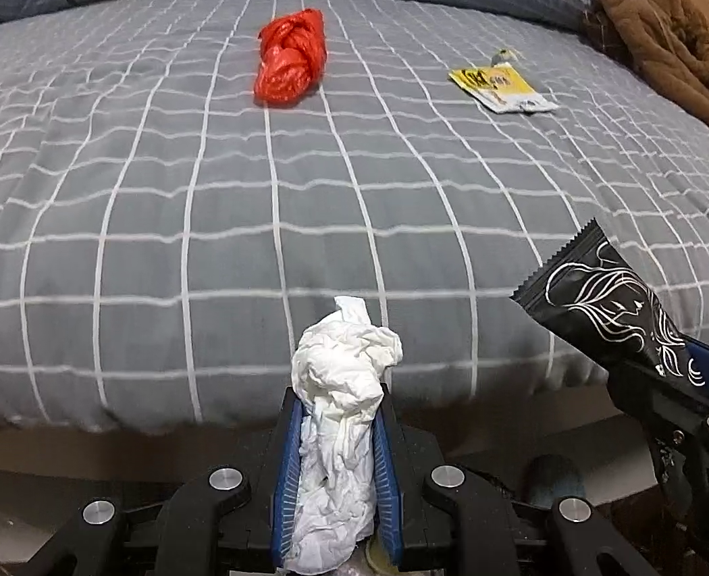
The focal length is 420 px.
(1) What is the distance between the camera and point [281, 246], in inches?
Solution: 8.0 inches
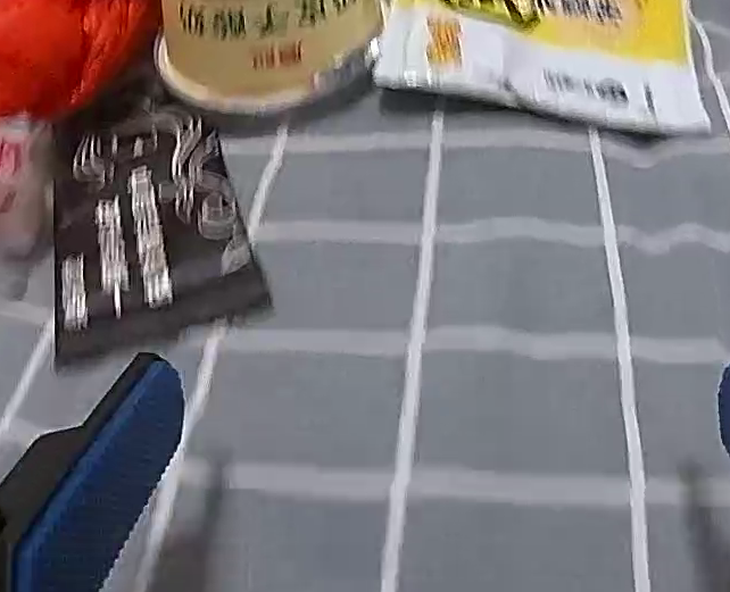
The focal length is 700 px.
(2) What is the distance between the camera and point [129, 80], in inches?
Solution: 9.4 inches
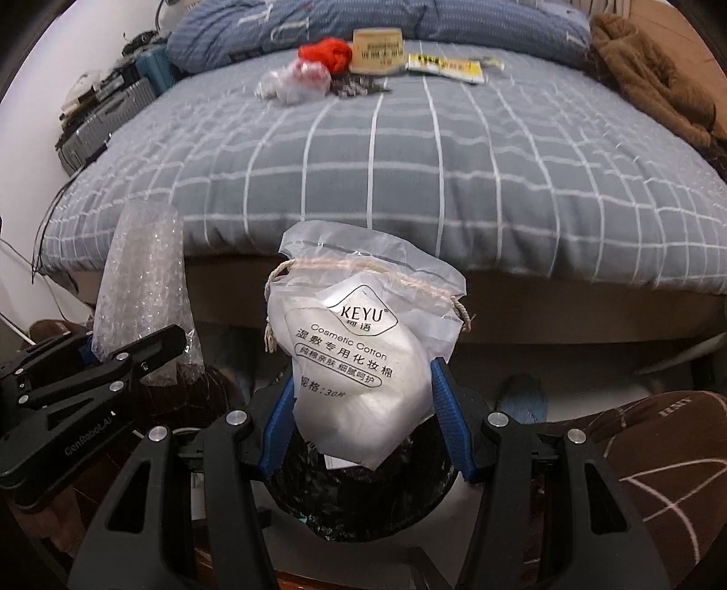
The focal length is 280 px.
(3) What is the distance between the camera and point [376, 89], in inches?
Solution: 10.2 inches
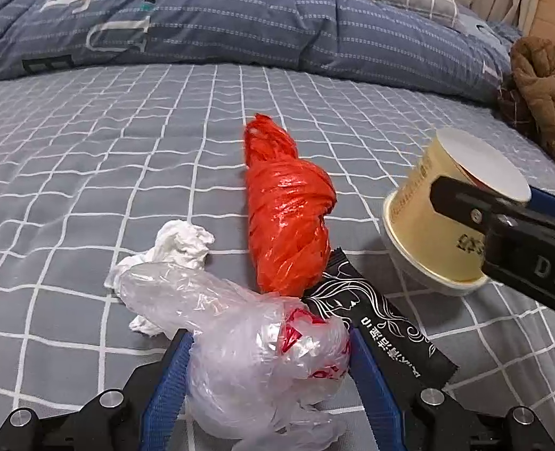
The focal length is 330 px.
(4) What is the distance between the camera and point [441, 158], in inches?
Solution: 5.9 inches
